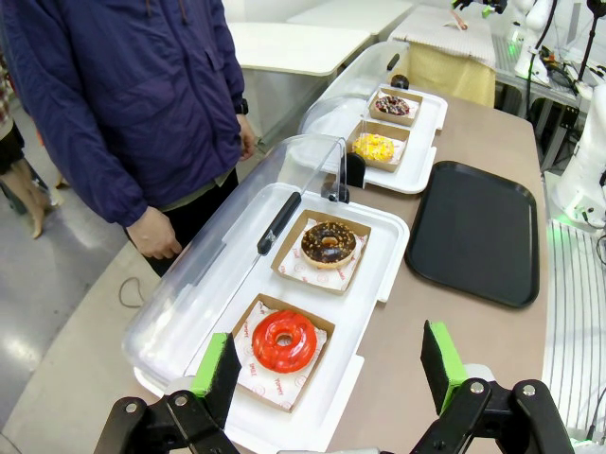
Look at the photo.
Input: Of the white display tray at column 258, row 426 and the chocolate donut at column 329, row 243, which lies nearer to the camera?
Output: That would be the white display tray.
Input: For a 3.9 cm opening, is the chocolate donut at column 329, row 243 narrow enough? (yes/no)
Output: No
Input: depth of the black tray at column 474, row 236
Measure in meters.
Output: About 0.612 m.
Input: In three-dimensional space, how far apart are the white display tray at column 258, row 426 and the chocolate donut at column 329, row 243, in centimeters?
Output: Around 31.6 cm, point to point.
